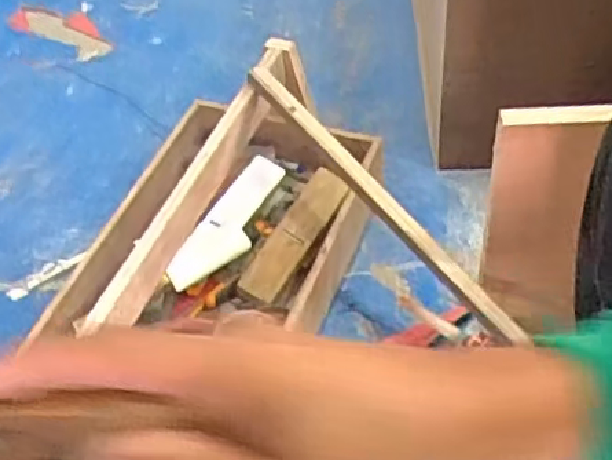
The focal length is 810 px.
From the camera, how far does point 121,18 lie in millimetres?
1425

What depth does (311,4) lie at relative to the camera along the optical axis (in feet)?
4.533

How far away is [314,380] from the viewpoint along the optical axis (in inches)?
11.21

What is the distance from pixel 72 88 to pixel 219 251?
514 mm

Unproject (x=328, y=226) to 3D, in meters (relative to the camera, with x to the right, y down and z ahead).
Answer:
(0.026, -0.004, 0.976)

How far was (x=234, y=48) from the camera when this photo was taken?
4.433ft

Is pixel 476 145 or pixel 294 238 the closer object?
pixel 294 238

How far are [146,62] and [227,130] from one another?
0.481 meters

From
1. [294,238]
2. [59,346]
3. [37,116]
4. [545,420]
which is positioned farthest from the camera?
[37,116]

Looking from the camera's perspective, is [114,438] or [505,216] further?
[505,216]

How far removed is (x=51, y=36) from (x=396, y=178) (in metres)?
0.667

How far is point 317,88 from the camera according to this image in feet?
3.903

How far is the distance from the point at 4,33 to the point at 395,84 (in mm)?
700

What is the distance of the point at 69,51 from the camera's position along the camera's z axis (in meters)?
1.347

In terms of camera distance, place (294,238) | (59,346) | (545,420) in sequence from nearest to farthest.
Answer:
(59,346) → (545,420) → (294,238)

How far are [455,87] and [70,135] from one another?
0.576 metres

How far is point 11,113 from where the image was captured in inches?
49.33

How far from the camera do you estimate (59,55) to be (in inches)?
52.65

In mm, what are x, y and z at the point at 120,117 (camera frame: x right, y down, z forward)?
(-278, -168, 1209)

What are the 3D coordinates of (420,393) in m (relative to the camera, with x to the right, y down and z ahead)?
(0.041, 0.059, 0.296)

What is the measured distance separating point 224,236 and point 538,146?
39.3 centimetres

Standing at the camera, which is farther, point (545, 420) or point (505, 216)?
point (505, 216)

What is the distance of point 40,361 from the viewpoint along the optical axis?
272mm
